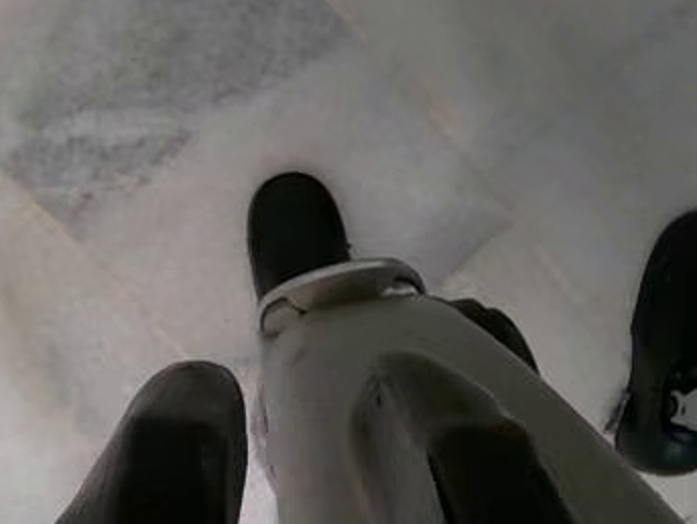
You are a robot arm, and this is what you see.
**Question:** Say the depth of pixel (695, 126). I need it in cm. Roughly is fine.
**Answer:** ~65 centimeters

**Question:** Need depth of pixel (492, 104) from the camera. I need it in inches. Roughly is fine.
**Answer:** ~25 inches

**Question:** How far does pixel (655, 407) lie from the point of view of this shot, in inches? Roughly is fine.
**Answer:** ~25 inches

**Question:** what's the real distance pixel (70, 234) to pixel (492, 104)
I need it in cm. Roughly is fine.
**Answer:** ~33 centimeters

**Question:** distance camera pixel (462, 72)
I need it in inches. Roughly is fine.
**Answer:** ~25 inches

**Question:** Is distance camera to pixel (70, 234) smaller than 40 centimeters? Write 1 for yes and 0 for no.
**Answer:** 0

